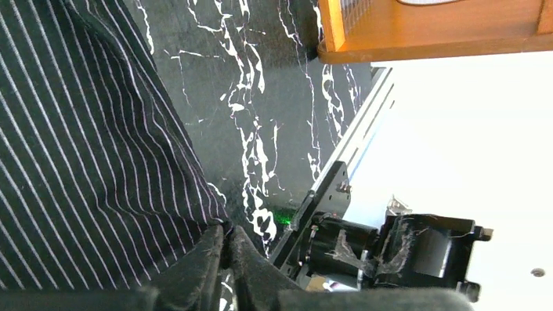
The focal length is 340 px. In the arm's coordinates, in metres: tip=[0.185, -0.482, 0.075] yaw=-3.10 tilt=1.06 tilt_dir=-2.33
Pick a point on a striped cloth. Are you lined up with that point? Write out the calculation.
Striped cloth: pixel (45, 157)
Going straight down, the gripper lands at: (168, 216)
Error right in the picture ≈ -0.048 m
Error up in the picture ≈ 0.033 m
Picture right, in the arm's axes = (cos(yaw), sin(yaw)) = (cos(-3.10), sin(-3.10)) = (-0.999, -0.042)
Picture up, in the arm's axes = (-sin(yaw), cos(yaw)) = (0.042, -0.999)
Move = error right × picture right + error up × picture up = -0.048 × (-0.999, -0.042) + 0.033 × (0.042, -0.999) = (0.049, -0.031) m
New position = tip + move = (0.185, -0.482) + (0.049, -0.031) = (0.234, -0.513) m
Distance to move = √(0.049² + (-0.031)²) = 0.058 m
Lined up (within 0.02 m)? 0.058 ≥ 0.02, so no
